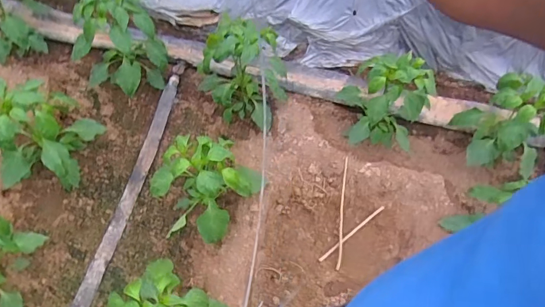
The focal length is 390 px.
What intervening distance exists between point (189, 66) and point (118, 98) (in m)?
0.325

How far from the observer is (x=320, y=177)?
148.6cm

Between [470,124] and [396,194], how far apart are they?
460 millimetres

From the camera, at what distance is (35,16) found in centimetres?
159.6

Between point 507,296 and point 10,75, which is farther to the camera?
point 10,75

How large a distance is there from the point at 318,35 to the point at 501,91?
2.446 ft

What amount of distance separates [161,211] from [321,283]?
0.630 metres

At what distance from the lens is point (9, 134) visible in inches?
42.23

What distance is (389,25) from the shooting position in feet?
5.744

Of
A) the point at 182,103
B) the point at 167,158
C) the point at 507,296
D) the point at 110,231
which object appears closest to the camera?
the point at 507,296

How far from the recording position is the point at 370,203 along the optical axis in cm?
149.6

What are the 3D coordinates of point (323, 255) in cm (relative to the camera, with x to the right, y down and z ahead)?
(17.9, 36.7, 141.5)

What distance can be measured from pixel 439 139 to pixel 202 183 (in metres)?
1.132

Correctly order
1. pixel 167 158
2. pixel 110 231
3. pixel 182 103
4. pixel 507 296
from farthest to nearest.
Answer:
pixel 182 103 > pixel 110 231 > pixel 167 158 > pixel 507 296

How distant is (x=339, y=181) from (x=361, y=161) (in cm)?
12.2

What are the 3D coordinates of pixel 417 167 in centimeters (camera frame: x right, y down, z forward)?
(56.0, 5.6, 156.3)

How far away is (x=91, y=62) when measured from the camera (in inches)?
62.66

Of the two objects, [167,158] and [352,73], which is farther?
[352,73]

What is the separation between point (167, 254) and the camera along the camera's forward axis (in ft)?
4.410

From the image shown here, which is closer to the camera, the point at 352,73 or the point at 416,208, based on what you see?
the point at 416,208

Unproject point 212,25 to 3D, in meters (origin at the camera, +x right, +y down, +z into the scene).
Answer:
(-0.260, -0.545, 1.666)

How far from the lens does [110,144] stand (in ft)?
4.980

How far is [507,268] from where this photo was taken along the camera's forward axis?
244 mm
